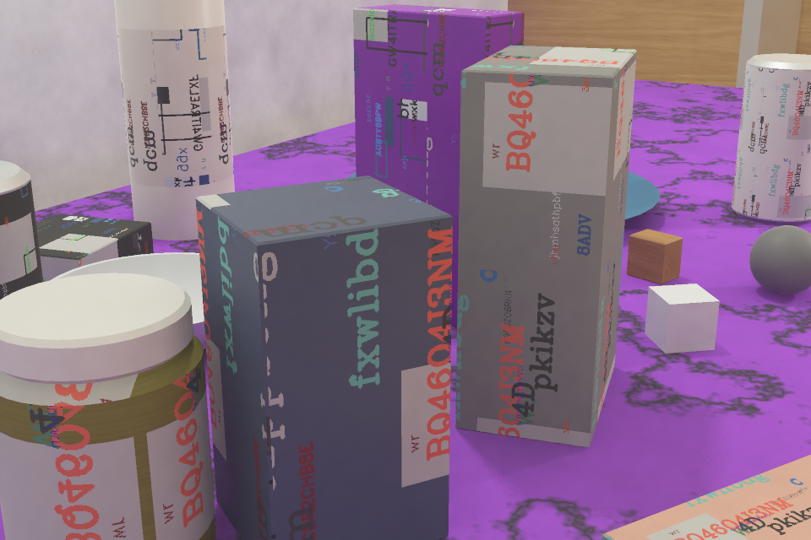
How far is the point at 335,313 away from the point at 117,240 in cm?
35.9

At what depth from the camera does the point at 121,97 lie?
3.106ft

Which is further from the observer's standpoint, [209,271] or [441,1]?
[441,1]

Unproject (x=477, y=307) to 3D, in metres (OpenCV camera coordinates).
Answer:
(0.031, 0.016, 0.444)

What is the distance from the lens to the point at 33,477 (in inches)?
12.77

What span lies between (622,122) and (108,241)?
0.349 m

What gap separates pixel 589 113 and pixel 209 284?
16.2cm

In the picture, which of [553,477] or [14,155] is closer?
[553,477]

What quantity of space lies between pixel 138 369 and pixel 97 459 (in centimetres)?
3.1

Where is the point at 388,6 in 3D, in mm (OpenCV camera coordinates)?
(-10, -150, 581)

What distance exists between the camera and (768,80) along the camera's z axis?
0.749 meters

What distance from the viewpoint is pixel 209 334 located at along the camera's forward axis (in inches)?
14.90

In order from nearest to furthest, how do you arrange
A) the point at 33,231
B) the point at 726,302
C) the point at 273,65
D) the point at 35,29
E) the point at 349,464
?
the point at 349,464
the point at 33,231
the point at 726,302
the point at 35,29
the point at 273,65

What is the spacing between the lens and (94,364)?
0.314 metres

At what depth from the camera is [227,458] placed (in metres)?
0.382

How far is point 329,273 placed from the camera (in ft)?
1.074

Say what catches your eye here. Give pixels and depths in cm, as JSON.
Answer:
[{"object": "can", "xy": [775, 142], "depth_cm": 75.8}, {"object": "block", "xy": [682, 318], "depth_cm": 54.2}]

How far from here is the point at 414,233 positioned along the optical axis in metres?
0.338
